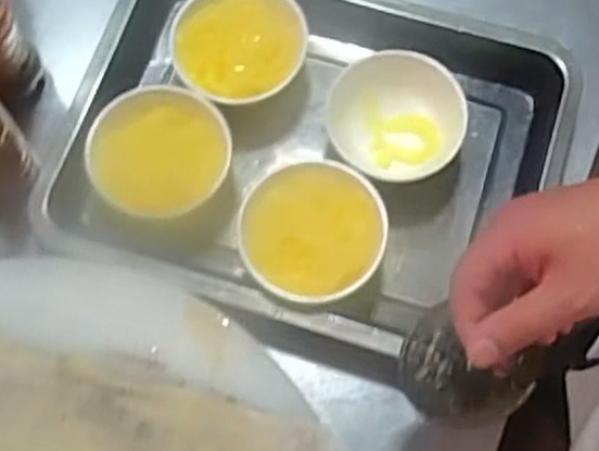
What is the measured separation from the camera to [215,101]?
0.69 metres

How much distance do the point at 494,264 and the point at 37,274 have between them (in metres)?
0.35

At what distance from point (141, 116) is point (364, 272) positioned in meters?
0.22

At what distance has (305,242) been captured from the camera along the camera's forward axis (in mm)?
652

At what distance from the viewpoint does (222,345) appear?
62.3cm

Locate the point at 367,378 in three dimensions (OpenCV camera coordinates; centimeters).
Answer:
(5.3, 12.0, 67.3)

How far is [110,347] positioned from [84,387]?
3.3 centimetres

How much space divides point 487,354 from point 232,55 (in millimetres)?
365

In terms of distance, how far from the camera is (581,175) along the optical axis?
2.467ft

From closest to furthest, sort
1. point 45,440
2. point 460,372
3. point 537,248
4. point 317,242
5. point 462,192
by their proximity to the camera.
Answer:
point 537,248 < point 460,372 < point 45,440 < point 317,242 < point 462,192

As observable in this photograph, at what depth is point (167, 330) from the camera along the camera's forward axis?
24.73 inches

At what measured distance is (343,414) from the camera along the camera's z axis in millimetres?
661

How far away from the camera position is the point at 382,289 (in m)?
0.71

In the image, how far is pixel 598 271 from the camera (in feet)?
1.45

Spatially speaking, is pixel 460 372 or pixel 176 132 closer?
pixel 460 372

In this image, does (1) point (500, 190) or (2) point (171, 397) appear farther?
(1) point (500, 190)

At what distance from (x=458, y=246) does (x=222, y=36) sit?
26.3cm

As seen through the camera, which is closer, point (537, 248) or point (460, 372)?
point (537, 248)

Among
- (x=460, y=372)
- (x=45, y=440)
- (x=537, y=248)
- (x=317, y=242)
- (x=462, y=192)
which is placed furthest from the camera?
(x=462, y=192)

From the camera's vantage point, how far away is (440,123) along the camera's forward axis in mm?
718

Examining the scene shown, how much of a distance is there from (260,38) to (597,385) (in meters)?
0.38

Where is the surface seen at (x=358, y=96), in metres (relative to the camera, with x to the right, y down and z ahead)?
(0.050, -0.109, 0.722)

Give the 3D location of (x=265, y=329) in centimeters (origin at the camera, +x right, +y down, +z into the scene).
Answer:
(-2.7, 8.2, 67.5)
